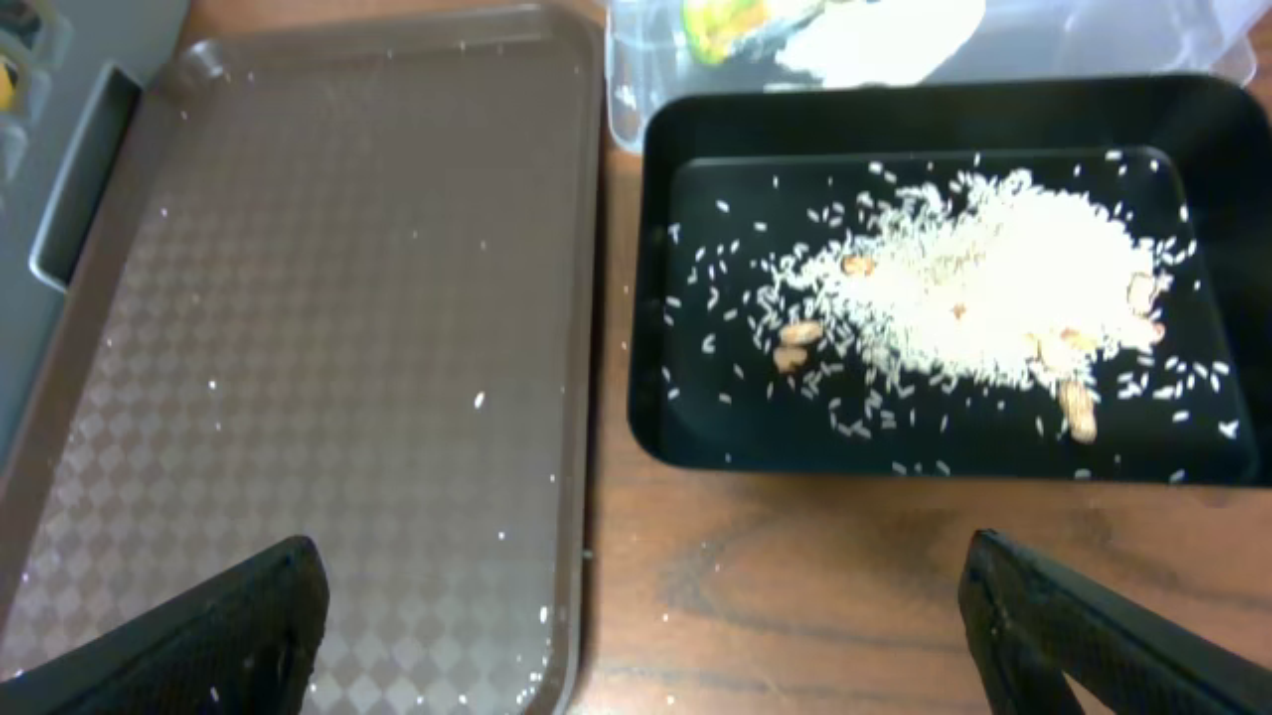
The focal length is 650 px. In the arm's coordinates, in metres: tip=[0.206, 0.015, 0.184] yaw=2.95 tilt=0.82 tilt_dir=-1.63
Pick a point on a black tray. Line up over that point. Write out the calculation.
Black tray: pixel (1181, 122)
Going straight down, the gripper lands at: (694, 608)
Gap right in the image ≈ 0.232 m
Gap up in the image ≈ 0.210 m
Image right, in the arm's axes = (cos(yaw), sin(yaw)) = (cos(2.95), sin(2.95)) = (-0.982, 0.190)
Image up, in the arm's axes = (-sin(yaw), cos(yaw)) = (-0.190, -0.982)
Move = gap right * image right + gap up * image up = 0.232 * (-0.982, 0.190) + 0.210 * (-0.190, -0.982) = (-0.268, -0.162) m
Target = tip + move = (0.206, 0.015) + (-0.268, -0.162) = (-0.062, -0.147) m
Distance to move = sqrt((-0.268)^2 + (-0.162)^2) = 0.313 m
Lined up to begin with (within 0.02 m)? 0.313 >= 0.02, so no
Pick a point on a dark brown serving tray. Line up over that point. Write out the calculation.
Dark brown serving tray: pixel (315, 378)
Going straight down, the gripper lands at: (694, 608)
Gap right in the image ≈ -0.193 m
Gap up in the image ≈ 0.109 m
Image right, in the arm's axes = (cos(yaw), sin(yaw)) = (cos(2.95), sin(2.95)) = (-0.982, 0.190)
Image up, in the arm's axes = (-sin(yaw), cos(yaw)) = (-0.190, -0.982)
Move = gap right * image right + gap up * image up = -0.193 * (-0.982, 0.190) + 0.109 * (-0.190, -0.982) = (0.169, -0.144) m
Target = tip + move = (0.206, 0.015) + (0.169, -0.144) = (0.375, -0.129) m
Distance to move = sqrt(0.169^2 + (-0.144)^2) = 0.222 m
Lined up to begin with (within 0.02 m)? 0.222 >= 0.02, so no
